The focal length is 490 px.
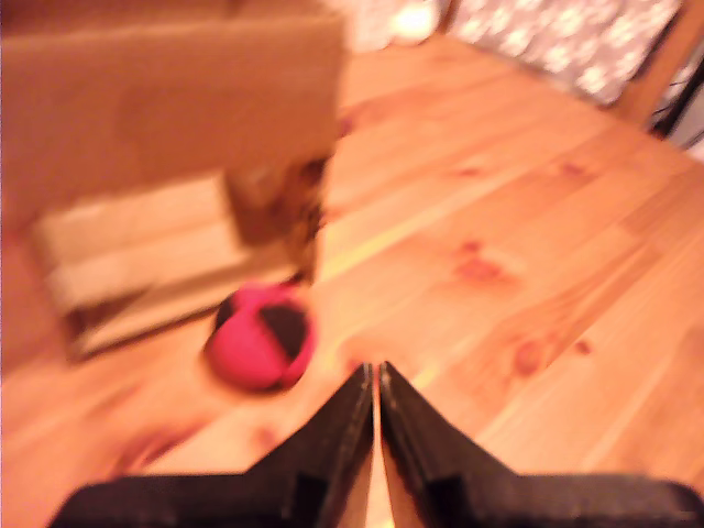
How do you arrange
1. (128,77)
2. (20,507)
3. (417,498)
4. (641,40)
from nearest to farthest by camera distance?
(417,498) → (128,77) → (20,507) → (641,40)

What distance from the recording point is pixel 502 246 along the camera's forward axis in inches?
15.52

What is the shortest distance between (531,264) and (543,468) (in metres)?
0.164

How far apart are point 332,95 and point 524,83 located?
0.475 m

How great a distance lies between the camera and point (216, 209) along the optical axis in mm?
322

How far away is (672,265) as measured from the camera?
0.403 m

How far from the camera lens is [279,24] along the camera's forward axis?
0.674ft

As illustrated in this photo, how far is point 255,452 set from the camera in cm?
25.5

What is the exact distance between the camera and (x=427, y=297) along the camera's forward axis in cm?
34.6

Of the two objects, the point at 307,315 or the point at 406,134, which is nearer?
the point at 307,315

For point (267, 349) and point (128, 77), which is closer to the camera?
point (128, 77)

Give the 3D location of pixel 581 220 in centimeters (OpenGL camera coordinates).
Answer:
(19.6, 4.1, -43.3)

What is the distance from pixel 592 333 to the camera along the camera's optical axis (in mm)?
340

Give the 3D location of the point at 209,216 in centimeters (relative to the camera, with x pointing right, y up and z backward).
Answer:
(-9.4, 3.4, -32.0)

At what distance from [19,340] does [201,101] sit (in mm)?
184

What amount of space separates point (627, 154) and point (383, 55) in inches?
12.40

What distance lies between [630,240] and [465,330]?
195 millimetres

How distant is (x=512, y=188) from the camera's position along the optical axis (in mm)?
455

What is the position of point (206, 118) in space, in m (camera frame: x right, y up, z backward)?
(-0.065, 0.065, -0.216)

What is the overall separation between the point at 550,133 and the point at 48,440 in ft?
1.716

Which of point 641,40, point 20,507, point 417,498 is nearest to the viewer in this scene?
point 417,498

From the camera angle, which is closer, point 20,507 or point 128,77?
point 128,77

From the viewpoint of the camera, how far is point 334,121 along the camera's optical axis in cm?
25.3
